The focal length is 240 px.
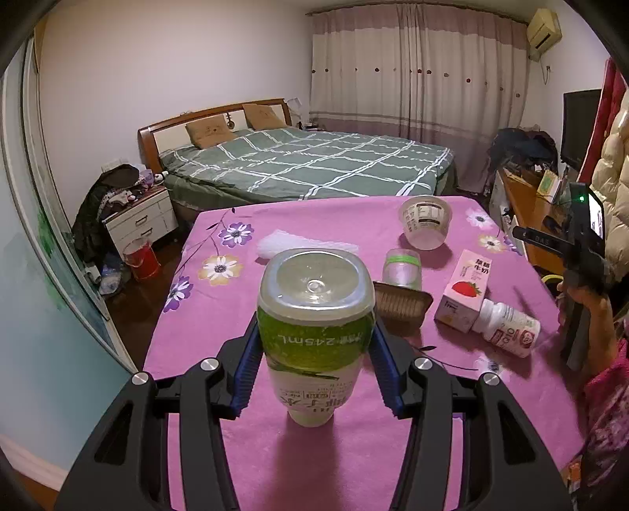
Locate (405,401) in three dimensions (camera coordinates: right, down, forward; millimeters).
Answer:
(28, 43, 60)

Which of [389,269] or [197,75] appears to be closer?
[389,269]

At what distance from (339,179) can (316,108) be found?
2691 millimetres

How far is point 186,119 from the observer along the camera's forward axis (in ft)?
5.898

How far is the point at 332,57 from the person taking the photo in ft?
8.247

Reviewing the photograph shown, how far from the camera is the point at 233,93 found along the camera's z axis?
2.116 m

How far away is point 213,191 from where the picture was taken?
132.3 centimetres

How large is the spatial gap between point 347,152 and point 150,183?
63.50 inches

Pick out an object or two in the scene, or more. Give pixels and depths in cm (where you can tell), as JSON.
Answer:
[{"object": "small white drink bottle", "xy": [507, 326], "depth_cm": 19.1}, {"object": "green coconut water bottle", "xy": [315, 326]}, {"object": "green-checked bed", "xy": [315, 165], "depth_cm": 140.1}]

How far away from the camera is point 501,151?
1603 mm

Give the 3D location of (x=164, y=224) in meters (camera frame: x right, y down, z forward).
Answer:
(-1.198, -0.283, 1.681)

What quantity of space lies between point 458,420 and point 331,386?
0.159 metres

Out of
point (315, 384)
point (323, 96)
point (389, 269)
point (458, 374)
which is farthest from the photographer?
point (323, 96)

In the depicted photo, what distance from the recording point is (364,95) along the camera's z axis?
103.83 inches

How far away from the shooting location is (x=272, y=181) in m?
1.180

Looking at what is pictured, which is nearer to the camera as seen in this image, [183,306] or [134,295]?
[183,306]

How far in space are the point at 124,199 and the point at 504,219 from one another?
261.9 centimetres

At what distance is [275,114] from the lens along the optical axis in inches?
98.29
